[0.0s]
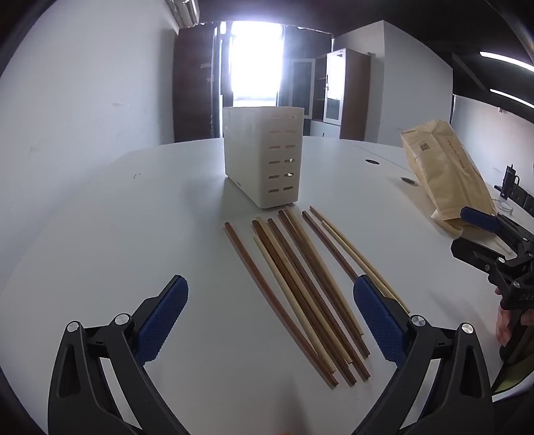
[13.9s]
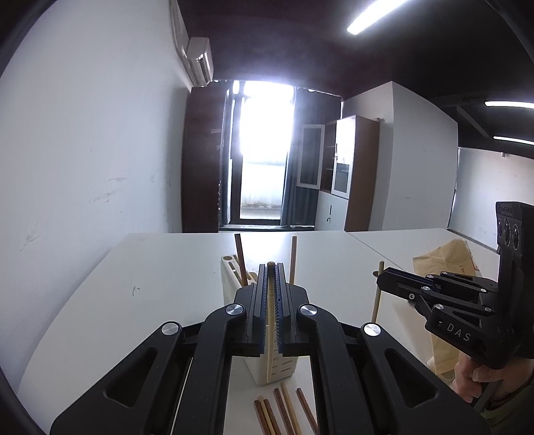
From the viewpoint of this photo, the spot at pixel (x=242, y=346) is 61 millimeters away.
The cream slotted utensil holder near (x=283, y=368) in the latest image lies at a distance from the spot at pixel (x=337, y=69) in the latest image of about 3092 millimeters.
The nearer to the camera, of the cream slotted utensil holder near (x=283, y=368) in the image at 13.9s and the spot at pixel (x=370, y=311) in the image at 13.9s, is the cream slotted utensil holder near (x=283, y=368) in the image at 13.9s.
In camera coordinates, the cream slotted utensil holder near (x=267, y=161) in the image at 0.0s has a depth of 268 millimeters.
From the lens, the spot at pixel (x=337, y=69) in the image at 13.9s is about 2144 millimeters away.
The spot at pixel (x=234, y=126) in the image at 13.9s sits 2797 millimeters from the camera.
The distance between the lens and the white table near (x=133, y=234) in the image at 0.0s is 259 millimeters.
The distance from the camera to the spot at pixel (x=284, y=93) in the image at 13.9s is 2751 millimeters.
